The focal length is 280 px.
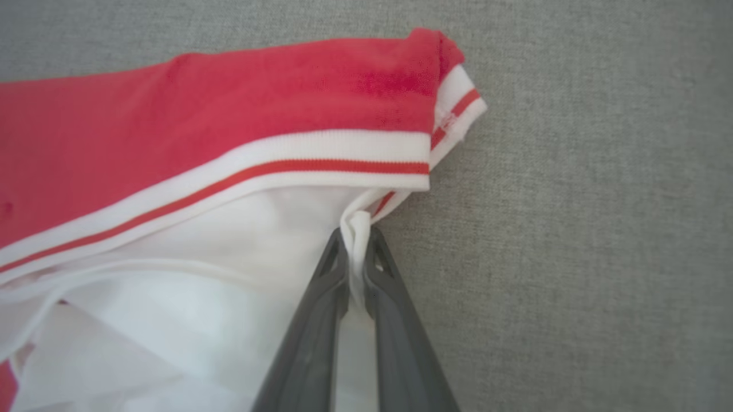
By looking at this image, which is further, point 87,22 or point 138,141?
point 87,22

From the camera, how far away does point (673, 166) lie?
0.091m

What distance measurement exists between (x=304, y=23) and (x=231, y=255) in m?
0.094

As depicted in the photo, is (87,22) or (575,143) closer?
(575,143)

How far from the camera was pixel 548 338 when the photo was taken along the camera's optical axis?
8.7 cm

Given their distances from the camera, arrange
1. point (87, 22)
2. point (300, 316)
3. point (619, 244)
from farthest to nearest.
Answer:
point (87, 22) > point (619, 244) > point (300, 316)

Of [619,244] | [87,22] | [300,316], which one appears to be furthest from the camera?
[87,22]

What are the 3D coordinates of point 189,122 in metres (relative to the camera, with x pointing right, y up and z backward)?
(-0.062, 0.029, -0.098)

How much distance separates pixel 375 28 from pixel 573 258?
0.108 meters

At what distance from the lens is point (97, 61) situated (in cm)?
12.0

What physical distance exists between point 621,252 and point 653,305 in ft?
0.063

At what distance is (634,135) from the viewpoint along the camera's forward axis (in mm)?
93

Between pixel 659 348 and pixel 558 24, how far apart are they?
0.117 metres

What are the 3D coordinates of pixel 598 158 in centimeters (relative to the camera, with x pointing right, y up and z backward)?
(7.9, 1.6, -9.3)

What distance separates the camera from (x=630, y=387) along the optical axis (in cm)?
8.2

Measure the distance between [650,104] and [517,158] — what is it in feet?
0.174

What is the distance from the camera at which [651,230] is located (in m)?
0.088

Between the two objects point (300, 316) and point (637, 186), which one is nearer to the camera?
point (300, 316)

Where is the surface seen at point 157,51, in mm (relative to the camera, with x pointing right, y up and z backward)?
(-89, 66, -117)

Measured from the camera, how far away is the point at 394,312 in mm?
66

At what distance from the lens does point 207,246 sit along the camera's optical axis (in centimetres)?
10.0

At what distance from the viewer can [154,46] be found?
117mm
